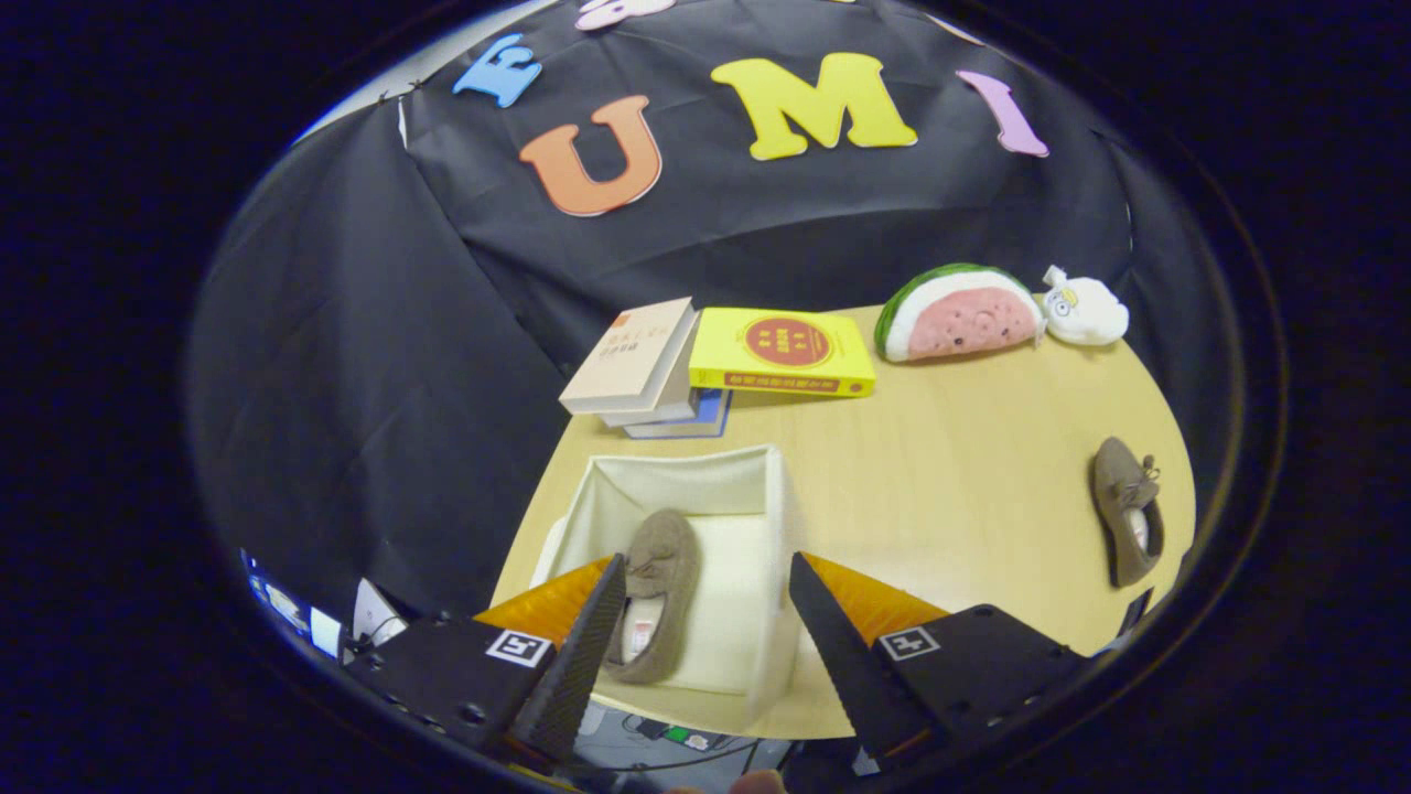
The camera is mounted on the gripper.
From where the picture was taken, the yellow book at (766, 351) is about 50.7 cm away.
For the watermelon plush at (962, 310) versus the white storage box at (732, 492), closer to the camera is the white storage box.
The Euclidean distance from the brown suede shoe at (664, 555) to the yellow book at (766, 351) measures 34.2 cm.
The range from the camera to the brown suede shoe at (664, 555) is 34.1 cm.
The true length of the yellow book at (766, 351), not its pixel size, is 26.8 cm.
